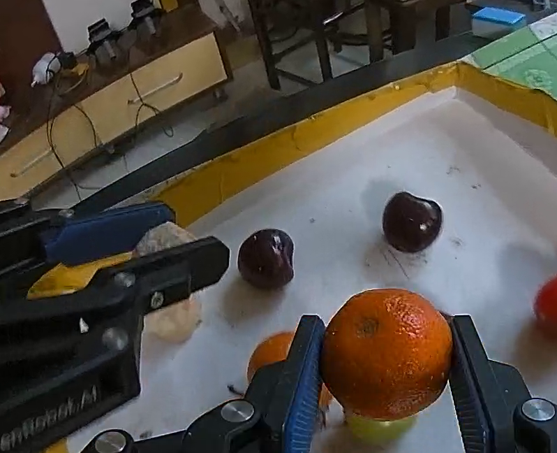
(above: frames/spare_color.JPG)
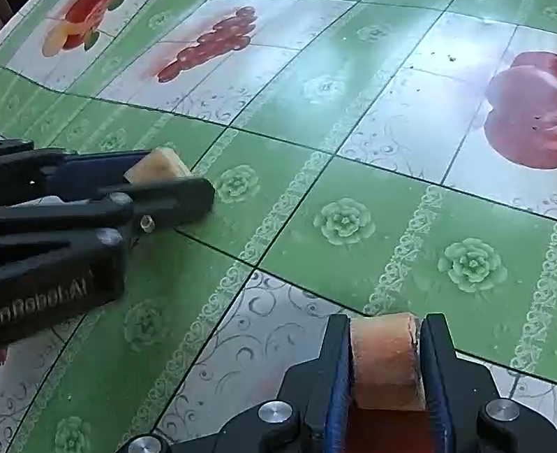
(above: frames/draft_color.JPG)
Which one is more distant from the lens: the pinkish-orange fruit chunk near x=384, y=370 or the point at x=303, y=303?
The point at x=303, y=303 is farther.
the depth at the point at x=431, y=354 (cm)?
Somewhere near 10 cm.
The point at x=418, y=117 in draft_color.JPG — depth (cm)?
18 cm, roughly.
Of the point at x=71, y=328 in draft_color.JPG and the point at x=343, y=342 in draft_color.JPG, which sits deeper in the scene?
The point at x=71, y=328 in draft_color.JPG.
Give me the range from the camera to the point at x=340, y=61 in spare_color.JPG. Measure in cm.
Maybe 173 cm.
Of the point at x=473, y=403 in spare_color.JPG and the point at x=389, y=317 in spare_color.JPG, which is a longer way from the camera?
The point at x=389, y=317 in spare_color.JPG is the farther one.
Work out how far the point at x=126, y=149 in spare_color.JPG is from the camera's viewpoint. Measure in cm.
The camera is 169 cm from the point at x=126, y=149 in spare_color.JPG.
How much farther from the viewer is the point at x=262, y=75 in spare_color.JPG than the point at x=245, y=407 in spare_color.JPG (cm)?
172 cm more distance.
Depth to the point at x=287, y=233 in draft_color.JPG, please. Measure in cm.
That's 16 cm.
